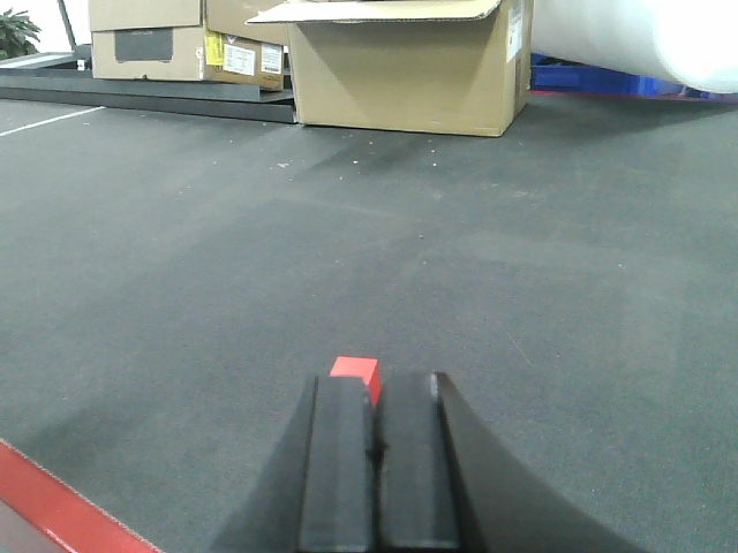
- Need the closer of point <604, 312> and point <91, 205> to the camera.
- Point <604, 312>
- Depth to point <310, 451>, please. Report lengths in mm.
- 91 mm
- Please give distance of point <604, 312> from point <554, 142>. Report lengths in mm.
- 516 mm
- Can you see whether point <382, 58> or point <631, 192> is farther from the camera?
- Point <382, 58>
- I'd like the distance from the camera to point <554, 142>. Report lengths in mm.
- 992 mm
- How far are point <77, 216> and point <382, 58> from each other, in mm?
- 596 mm
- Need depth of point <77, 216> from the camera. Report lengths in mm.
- 900 mm
